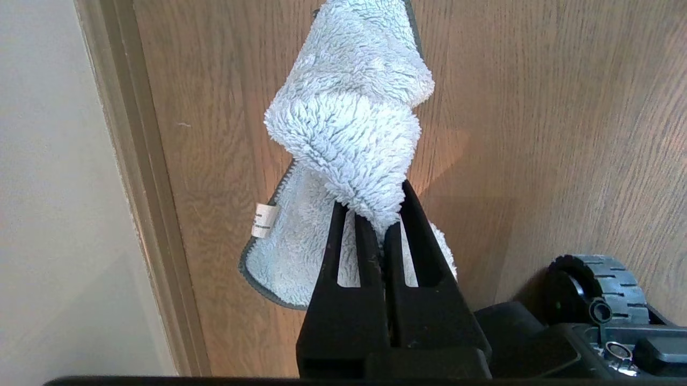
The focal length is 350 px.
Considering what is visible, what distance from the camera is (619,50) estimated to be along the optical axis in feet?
1.376

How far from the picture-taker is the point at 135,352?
46.1cm

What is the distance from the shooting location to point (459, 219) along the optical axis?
0.522 m

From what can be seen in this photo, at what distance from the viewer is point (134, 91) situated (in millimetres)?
414

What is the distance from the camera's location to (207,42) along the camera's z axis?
1.387 feet

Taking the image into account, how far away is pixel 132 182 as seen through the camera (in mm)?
424

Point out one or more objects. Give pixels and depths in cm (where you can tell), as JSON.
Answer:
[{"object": "cloth", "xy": [349, 124]}, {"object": "skirting board", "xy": [134, 161], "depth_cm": 42.1}, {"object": "wheel", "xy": [596, 283], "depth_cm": 44.2}]

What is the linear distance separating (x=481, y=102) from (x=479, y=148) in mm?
63

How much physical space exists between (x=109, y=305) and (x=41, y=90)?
0.244 m

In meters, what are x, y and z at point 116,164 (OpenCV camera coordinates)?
(-0.261, -0.040, 0.404)

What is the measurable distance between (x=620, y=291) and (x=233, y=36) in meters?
0.568

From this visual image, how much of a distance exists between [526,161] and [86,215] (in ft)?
1.766

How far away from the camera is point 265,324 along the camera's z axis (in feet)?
2.007

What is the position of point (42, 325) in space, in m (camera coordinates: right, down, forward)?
(-0.273, 0.115, 0.319)

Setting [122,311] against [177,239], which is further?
[177,239]

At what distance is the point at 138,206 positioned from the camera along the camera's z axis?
1.436 ft

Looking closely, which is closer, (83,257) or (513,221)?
(83,257)

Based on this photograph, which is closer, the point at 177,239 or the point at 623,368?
the point at 623,368
